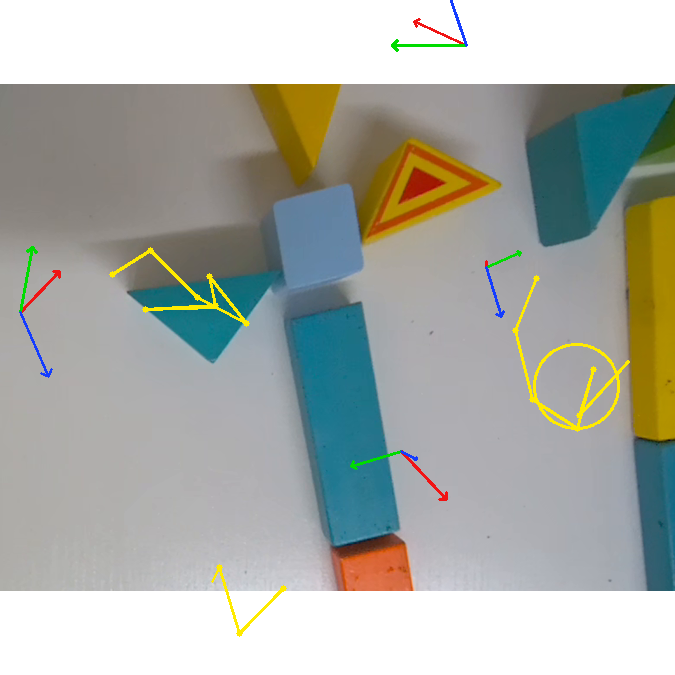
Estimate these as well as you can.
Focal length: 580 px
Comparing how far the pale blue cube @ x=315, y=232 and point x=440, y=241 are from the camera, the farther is point x=440, y=241.
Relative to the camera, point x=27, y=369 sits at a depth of 22.0 centimeters.
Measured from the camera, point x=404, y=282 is 26.6 centimeters away.
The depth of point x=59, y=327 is 22.5 centimeters.
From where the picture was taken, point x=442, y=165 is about 24.0 centimeters away.
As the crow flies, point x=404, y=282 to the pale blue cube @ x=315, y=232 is 5.6 centimeters.
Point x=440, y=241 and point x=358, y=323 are 5.2 centimeters apart.
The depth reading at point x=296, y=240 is 22.3 centimeters.
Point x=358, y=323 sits 24.5 centimeters from the camera.
